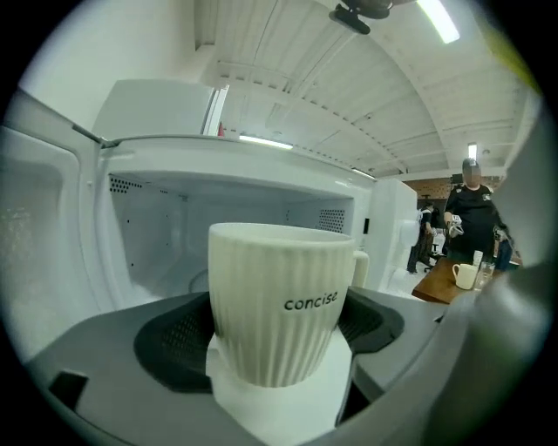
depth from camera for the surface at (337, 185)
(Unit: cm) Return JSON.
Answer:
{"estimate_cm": 14.6}
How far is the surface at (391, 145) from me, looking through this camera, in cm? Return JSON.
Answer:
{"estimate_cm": 244.6}
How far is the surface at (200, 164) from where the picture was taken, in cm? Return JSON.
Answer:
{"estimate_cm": 9.8}
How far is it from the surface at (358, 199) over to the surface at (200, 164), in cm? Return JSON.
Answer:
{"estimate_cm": 18.4}
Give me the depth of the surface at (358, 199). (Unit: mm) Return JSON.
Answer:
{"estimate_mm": 159}
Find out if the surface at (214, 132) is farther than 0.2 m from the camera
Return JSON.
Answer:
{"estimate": true}
